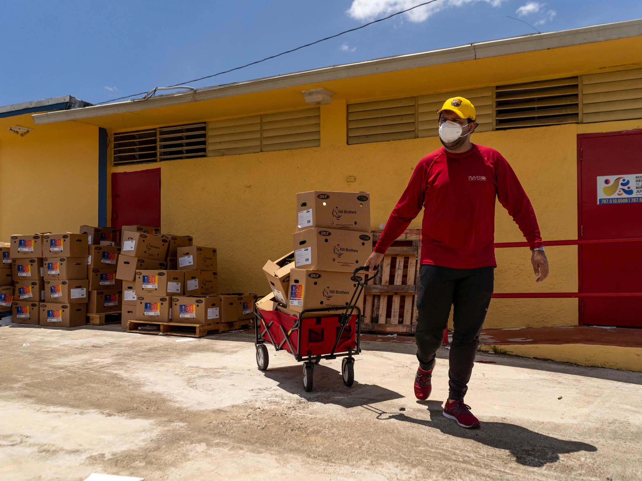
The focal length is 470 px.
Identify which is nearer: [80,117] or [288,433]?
[288,433]

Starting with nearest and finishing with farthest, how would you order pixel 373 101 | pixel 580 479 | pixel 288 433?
1. pixel 580 479
2. pixel 288 433
3. pixel 373 101

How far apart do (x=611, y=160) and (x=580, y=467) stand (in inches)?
207

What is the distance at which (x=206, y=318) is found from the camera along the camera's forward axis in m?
6.51

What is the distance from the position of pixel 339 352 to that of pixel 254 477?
1830 millimetres

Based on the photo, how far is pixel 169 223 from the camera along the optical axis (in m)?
9.14

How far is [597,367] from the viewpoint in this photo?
4435mm

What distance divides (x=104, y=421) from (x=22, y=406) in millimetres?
804

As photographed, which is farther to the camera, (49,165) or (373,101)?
(49,165)

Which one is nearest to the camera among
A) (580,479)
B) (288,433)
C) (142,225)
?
(580,479)

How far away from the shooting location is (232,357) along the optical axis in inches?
199

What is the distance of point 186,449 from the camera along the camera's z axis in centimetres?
254

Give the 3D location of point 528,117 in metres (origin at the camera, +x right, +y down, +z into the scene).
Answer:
(2.99, -1.77, 6.71)

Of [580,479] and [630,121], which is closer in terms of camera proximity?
[580,479]

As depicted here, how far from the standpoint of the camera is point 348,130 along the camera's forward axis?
776 cm

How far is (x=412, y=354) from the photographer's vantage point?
203 inches

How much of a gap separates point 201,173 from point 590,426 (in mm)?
7588

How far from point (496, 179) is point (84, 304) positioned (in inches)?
278

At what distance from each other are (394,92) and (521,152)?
2124 mm

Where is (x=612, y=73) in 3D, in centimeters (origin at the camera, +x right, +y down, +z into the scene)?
(396, -227, 632)

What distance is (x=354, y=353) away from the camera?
4.06 metres

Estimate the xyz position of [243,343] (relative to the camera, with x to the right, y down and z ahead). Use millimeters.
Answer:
(-991, 1310, 5952)

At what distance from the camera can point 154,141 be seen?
31.1ft
